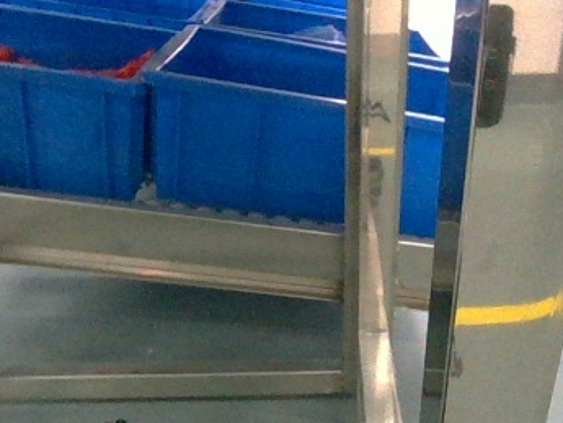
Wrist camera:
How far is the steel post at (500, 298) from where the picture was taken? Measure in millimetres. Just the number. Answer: 195
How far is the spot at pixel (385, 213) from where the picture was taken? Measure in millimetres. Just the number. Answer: 755
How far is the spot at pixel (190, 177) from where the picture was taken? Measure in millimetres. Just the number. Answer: 906
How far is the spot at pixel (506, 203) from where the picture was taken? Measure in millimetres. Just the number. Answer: 183
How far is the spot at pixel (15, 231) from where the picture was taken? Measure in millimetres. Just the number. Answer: 889
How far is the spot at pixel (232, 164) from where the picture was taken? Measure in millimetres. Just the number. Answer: 896
